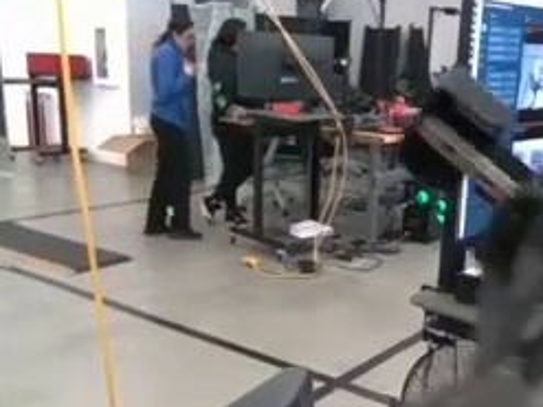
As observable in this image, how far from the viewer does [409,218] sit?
4999 millimetres

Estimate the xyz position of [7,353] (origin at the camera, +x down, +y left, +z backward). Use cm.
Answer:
(65.7, 111.8, -329.8)

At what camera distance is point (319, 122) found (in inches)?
183.11

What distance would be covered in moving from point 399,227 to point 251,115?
1296 mm

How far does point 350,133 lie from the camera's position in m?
4.724

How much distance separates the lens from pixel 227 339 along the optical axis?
343.5 cm

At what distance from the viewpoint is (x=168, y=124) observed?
4.815m

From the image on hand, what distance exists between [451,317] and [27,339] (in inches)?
105.09

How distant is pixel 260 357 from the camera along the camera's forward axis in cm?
324.2

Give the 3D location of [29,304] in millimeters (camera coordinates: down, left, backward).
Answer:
(523, 1195, -3861)

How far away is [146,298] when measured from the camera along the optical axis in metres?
3.961

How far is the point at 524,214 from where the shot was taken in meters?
0.262

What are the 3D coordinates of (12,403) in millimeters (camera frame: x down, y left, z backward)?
(763, 961, -2858)

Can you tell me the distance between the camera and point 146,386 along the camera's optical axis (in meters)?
3.006

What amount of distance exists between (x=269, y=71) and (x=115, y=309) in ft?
5.932
